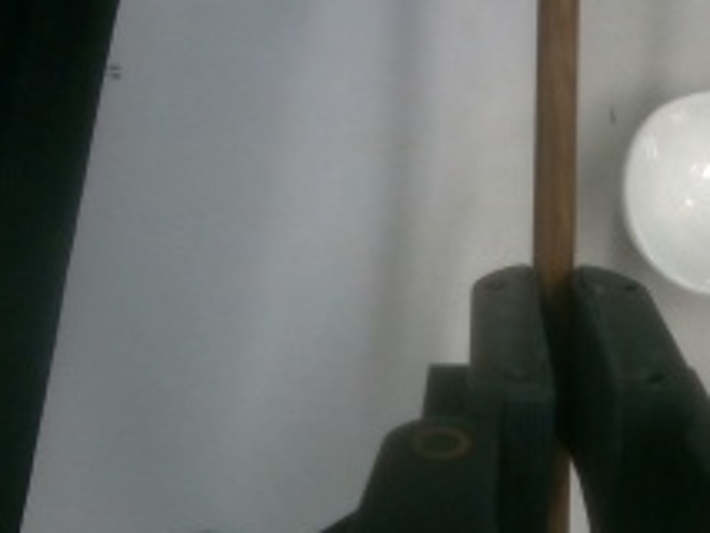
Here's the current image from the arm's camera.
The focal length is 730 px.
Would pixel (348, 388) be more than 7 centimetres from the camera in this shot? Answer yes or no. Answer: Yes.
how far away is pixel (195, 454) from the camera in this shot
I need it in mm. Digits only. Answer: 163
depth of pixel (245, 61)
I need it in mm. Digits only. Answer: 162
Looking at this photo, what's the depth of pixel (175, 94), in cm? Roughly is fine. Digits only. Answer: 16
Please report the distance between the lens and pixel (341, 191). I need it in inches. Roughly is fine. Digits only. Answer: 6
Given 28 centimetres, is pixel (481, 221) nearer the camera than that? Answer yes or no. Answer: Yes.
